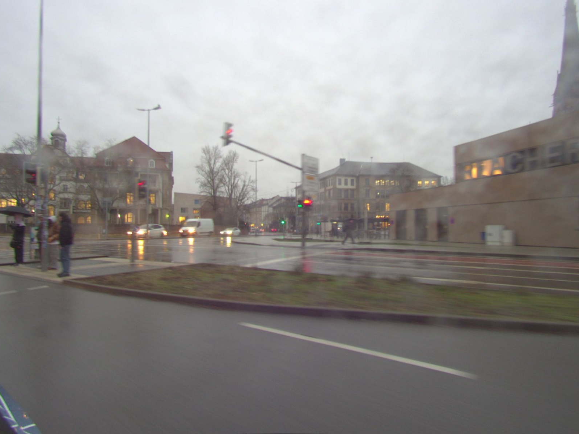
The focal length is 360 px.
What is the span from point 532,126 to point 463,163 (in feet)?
19.1

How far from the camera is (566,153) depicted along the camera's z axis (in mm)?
20857

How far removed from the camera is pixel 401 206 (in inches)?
1397

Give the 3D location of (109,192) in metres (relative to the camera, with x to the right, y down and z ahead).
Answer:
(-36.72, -4.88, 72.94)

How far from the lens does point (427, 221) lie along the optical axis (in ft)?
104

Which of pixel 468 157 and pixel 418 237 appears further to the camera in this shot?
pixel 418 237

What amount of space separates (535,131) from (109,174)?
71.9m

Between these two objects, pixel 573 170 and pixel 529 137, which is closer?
pixel 573 170

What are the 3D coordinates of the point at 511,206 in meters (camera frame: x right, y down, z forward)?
(14.61, -0.68, 23.98)

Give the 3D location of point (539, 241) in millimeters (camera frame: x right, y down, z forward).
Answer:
(15216, 1480, 22233)

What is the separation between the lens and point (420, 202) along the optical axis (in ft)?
108

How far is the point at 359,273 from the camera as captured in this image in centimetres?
1088

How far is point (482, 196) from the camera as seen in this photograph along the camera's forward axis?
2623cm

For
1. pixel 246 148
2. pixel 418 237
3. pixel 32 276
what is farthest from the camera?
pixel 418 237

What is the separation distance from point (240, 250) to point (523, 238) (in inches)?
703

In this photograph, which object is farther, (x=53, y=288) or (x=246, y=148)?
(x=246, y=148)

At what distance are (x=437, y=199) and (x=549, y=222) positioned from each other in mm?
9665

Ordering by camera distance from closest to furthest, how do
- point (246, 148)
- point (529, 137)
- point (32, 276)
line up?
point (32, 276) < point (246, 148) < point (529, 137)

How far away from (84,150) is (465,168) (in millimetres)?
70182

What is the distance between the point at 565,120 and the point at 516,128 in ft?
9.86

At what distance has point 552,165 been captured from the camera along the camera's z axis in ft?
70.3

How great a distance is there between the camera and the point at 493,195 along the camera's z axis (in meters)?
25.4

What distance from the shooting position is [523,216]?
23.2 m
